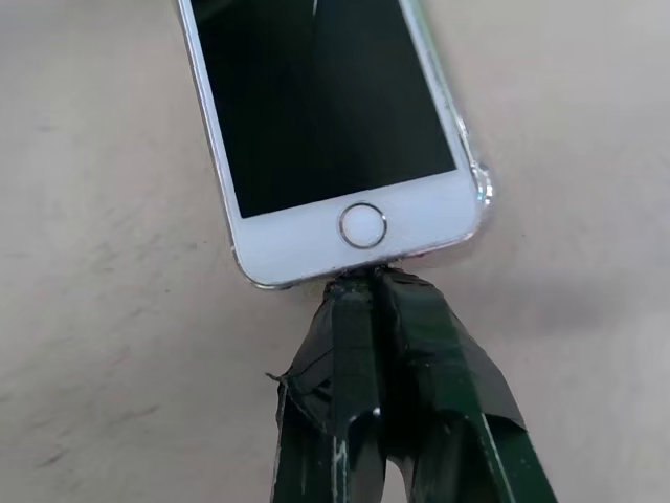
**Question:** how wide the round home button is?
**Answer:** The true width of the round home button is 1.1 centimeters.

